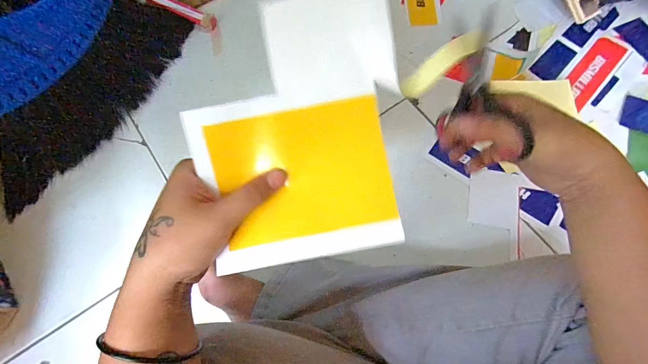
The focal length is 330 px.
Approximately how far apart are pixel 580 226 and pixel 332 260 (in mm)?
260

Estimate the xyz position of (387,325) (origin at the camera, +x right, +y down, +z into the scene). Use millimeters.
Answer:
(67, 152, 346)

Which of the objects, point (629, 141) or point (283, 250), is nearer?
point (283, 250)

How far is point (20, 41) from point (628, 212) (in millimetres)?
733

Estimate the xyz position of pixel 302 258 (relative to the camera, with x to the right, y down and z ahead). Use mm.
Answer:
(-16, 56, 241)

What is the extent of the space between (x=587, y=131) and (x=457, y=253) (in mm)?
268

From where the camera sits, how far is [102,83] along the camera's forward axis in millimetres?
542

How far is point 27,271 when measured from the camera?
47.9cm

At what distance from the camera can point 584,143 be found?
0.762 feet

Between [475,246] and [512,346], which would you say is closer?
[512,346]

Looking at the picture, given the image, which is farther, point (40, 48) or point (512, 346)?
point (40, 48)

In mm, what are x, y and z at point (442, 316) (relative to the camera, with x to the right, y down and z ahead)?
(118, 133, 323)

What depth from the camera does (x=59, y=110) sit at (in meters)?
0.52

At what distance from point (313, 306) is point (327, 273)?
0.04 meters

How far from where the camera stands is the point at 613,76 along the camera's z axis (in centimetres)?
53.6

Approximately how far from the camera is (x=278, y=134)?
0.23m

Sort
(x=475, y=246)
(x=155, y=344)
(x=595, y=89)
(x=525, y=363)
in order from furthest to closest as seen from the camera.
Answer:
(x=595, y=89)
(x=475, y=246)
(x=525, y=363)
(x=155, y=344)

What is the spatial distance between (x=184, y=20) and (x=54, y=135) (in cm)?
29.0

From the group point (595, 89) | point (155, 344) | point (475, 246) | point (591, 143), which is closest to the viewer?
point (155, 344)

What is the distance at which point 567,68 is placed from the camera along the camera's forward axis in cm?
55.3

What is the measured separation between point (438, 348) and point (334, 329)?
4.34 inches

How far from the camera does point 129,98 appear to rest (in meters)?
0.55

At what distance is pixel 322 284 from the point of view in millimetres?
400
